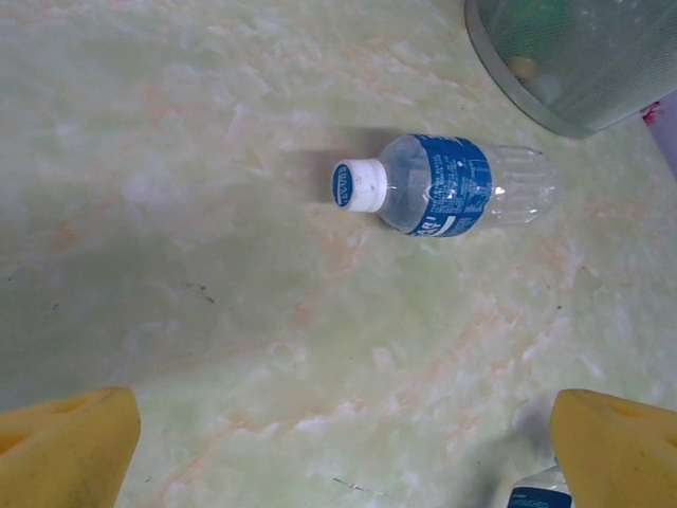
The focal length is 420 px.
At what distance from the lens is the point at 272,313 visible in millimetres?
225

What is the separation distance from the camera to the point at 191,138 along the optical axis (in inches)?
9.48

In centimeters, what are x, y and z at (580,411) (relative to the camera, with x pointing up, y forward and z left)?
(-3.1, 8.1, -4.7)

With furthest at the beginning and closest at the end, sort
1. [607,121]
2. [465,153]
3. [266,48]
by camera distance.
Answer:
[607,121] > [266,48] > [465,153]

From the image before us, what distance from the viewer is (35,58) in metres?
0.216

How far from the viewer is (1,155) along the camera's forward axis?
0.632 feet

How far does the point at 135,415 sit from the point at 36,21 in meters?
0.240

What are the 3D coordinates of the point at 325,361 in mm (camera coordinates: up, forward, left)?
(-59, 229, 7)

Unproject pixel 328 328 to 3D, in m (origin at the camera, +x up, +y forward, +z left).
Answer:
(-0.043, 0.237, 0.006)

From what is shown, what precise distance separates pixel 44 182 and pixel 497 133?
1.153 ft

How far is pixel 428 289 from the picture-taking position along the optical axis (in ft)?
0.919

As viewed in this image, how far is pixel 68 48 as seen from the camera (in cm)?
22.6

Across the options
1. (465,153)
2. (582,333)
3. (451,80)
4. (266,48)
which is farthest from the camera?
(451,80)

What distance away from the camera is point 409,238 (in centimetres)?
28.9

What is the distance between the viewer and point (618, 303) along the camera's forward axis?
1.226 ft

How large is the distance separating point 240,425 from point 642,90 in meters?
0.430

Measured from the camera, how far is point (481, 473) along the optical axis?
0.812 feet

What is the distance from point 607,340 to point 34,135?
425 mm

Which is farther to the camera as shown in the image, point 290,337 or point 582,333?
point 582,333

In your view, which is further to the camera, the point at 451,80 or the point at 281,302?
the point at 451,80

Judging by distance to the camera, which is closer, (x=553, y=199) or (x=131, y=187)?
(x=131, y=187)

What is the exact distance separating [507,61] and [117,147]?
0.354 meters

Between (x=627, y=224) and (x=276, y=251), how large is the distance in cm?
39.1
